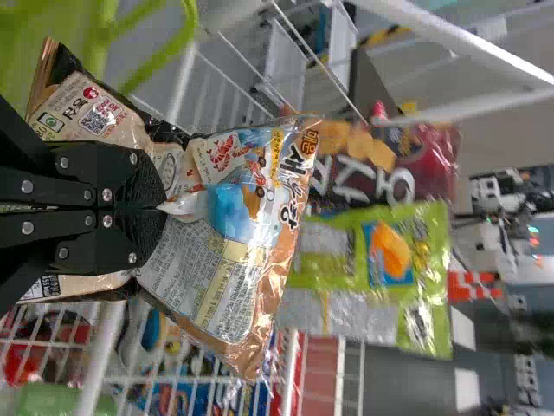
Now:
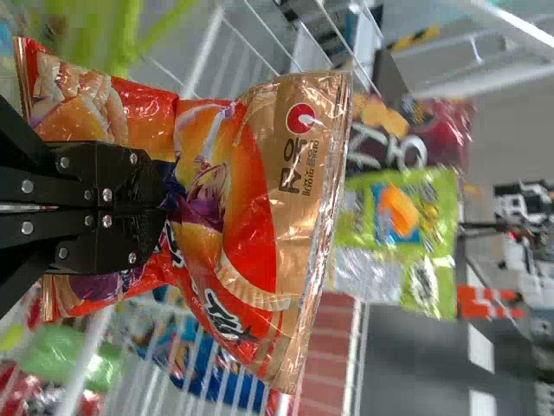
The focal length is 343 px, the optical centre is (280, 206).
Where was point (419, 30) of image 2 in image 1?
[393, 25]
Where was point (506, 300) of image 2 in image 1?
[486, 281]
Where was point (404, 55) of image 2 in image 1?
[380, 51]
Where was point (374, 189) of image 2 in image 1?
[365, 229]
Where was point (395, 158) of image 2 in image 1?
[384, 192]
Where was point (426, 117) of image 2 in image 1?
[413, 146]
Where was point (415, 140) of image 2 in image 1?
[404, 173]
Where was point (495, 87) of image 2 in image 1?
[480, 113]
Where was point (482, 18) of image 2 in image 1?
[467, 51]
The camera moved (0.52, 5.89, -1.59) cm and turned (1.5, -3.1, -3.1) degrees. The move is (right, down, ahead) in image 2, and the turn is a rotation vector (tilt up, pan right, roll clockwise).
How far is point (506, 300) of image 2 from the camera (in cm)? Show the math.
Match in image 1: (486, 281)
Lens distortion: small
Without the rotation = (486, 281) rotated by (-1.5, 3.1, 3.1) degrees = (509, 305)
Parallax in y = 305 − 300 = 5 px, too small to triangulate
Depth ≈ 411.3 cm
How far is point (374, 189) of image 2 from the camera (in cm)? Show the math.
Match in image 1: (365, 229)
Lens distortion: small
Without the rotation = (365, 229) rotated by (-1.5, 3.1, 3.1) degrees = (384, 244)
Parallax in y = 244 − 189 = 55 px
Pixels from centre = 244 − 206 = 38 px
Depth = (focal length × move down − pixels from centre × move ahead) / parallax = (343 × 5.89 − 38 × (-1.59)) / 55 = (2020.27 − (-60.42)) / 55 = 2080.69 / 55 = 37.8 cm
